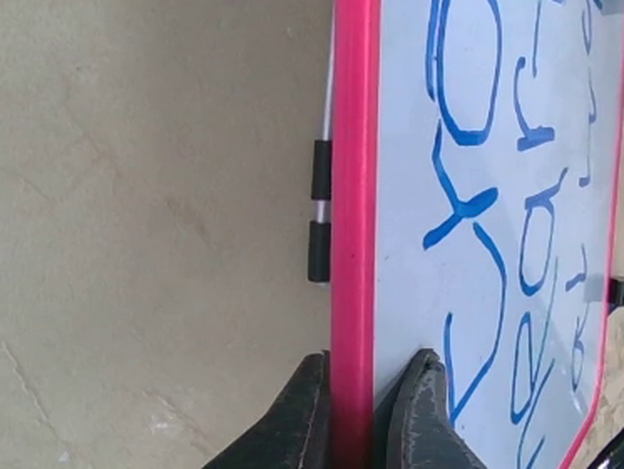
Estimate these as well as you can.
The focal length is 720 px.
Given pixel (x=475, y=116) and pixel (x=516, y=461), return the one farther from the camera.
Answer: Pixel (x=516, y=461).
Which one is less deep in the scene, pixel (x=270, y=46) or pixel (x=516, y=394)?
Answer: Pixel (x=516, y=394).
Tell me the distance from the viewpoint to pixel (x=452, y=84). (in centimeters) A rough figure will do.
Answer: 14 centimetres.
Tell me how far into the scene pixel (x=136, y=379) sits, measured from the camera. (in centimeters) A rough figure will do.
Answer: 31 centimetres.
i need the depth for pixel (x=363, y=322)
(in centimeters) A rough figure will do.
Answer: 12 centimetres.
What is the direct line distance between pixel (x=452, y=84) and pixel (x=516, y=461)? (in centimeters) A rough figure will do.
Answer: 13 centimetres.
